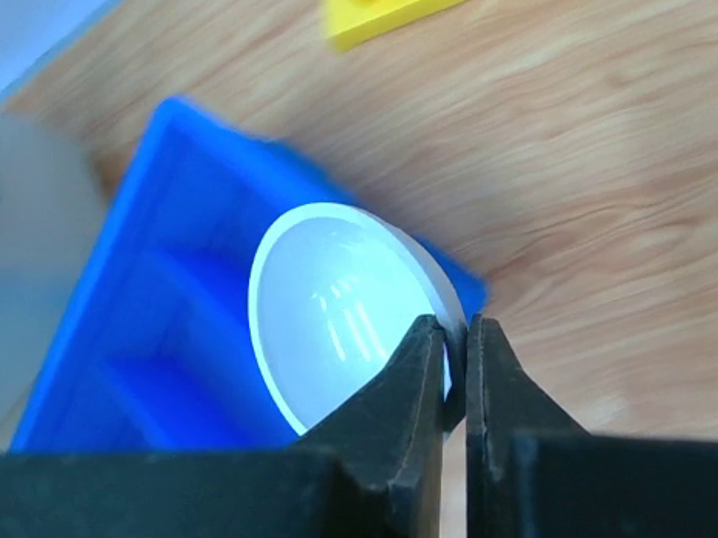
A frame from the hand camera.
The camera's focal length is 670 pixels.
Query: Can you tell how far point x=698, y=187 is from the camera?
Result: 10.9 in or so.
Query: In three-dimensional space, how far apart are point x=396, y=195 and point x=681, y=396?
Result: 7.4 in
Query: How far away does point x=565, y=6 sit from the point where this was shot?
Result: Approximately 12.8 in.
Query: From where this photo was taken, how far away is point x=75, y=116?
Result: Roughly 23.9 in.
